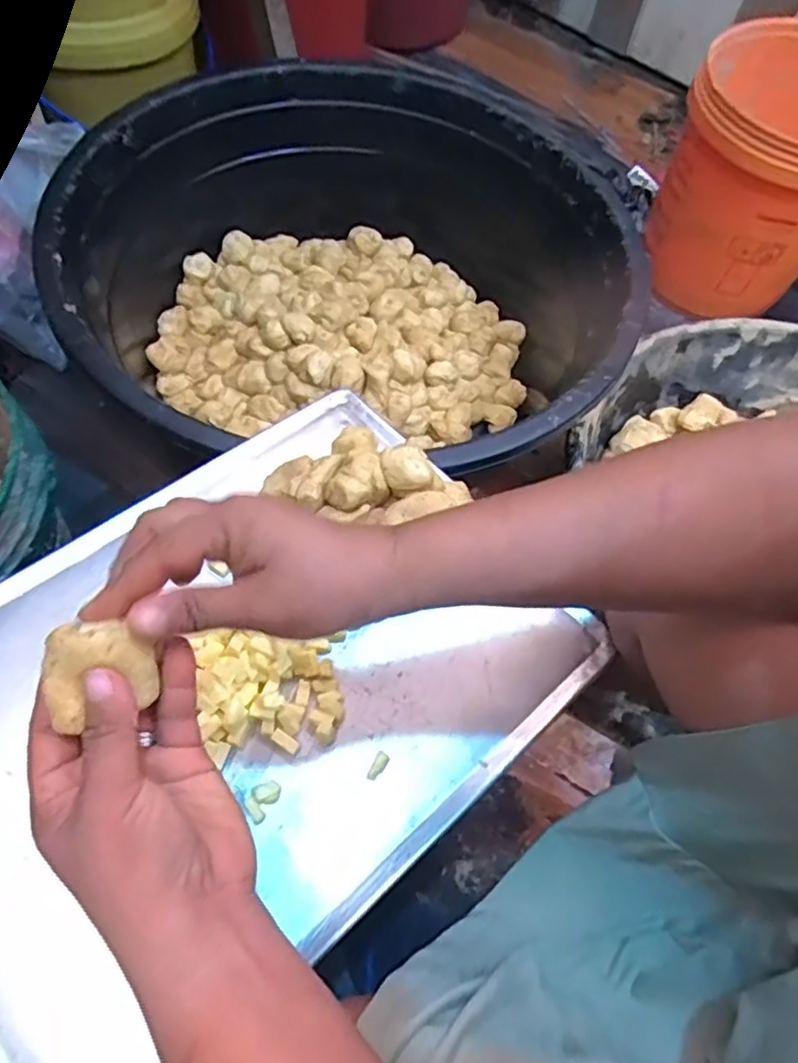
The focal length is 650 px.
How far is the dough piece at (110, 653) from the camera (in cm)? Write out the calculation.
Endpoints: (39, 678), (160, 678)
Physical size ≈ 5.1 cm
Size in the image = 160 − 39 = 121 px
Distance from the camera = focal length × physical size ÷ size in the image = 650 × 5.1 ÷ 121 = 27.4 cm
